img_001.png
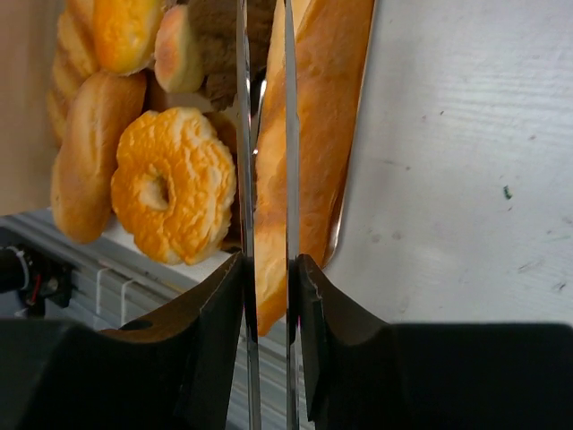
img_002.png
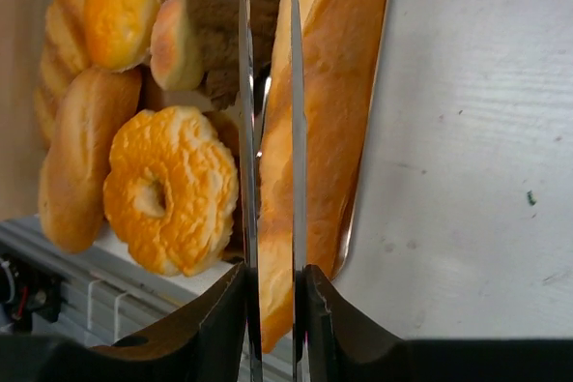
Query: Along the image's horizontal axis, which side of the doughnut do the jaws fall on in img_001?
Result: right
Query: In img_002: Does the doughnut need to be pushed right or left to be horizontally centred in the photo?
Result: right
